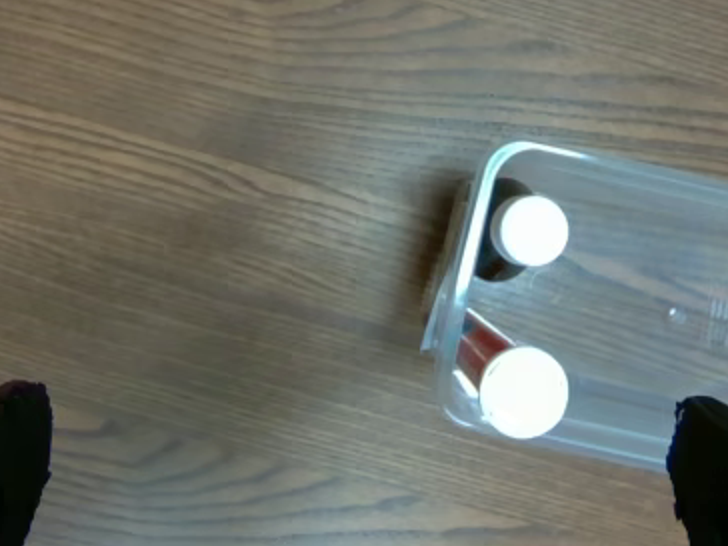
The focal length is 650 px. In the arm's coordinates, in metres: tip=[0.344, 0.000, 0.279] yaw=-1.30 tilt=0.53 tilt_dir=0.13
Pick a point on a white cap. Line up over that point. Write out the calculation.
White cap: at (523, 389)
Where the gripper would land: (316, 279)
Gap right in the image ~ 0.075 m
Gap up in the image ~ -0.031 m
Image right, in the arm's axes = (cos(yaw), sin(yaw)) = (cos(-1.30), sin(-1.30)) = (0.267, -0.964)
Image up, in the arm's axes = (-sin(yaw), cos(yaw)) = (0.964, 0.267)
Move = gap right * image right + gap up * image up = 0.075 * (0.267, -0.964) + (-0.031) * (0.964, 0.267) = (-0.010, -0.081) m
Goal = tip + move = (0.344, 0.000) + (-0.010, -0.081) = (0.334, -0.081) m
Length of the move = sqrt((-0.010)**2 + (-0.081)**2) = 0.082 m
Lined up already (within 0.02 m)? 0.082 >= 0.02, so no
